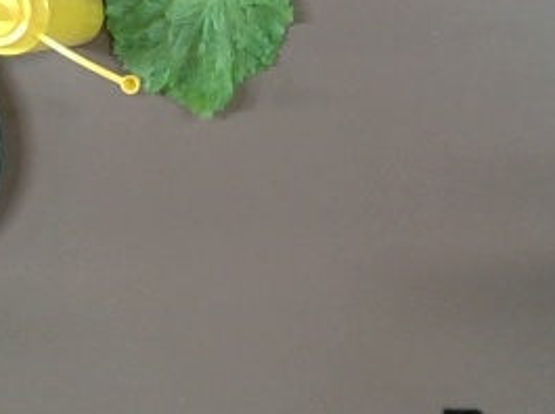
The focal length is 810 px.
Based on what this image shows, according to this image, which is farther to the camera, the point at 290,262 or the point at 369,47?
the point at 290,262

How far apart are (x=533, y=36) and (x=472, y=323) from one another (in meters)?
0.211

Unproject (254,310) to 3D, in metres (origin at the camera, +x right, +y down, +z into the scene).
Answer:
(-0.017, 0.075, 0.604)

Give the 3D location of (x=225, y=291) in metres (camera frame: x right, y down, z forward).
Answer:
(-0.039, 0.061, 0.601)

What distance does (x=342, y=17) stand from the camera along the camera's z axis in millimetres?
552

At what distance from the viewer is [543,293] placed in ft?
1.959

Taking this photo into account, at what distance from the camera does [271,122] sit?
22.47 inches

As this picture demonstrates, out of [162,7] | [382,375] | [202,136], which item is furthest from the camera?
[382,375]

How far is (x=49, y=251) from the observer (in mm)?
596

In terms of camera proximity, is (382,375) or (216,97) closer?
(216,97)

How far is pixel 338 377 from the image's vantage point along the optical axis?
0.616m

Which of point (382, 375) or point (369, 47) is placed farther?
point (382, 375)

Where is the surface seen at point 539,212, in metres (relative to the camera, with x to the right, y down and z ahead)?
(0.186, 0.003, 0.582)

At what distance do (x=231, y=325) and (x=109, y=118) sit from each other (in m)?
0.176

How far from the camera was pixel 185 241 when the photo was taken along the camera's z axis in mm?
593

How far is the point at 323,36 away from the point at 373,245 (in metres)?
0.154

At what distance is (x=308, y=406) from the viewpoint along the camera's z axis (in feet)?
2.040

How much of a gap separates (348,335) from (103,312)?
0.181 m

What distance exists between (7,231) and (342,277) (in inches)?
9.71

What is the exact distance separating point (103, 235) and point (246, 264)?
10.6 cm

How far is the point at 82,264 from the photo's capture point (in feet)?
1.962

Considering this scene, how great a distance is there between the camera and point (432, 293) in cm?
59.9

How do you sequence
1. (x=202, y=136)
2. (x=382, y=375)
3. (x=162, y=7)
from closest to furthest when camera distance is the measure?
(x=162, y=7) < (x=202, y=136) < (x=382, y=375)
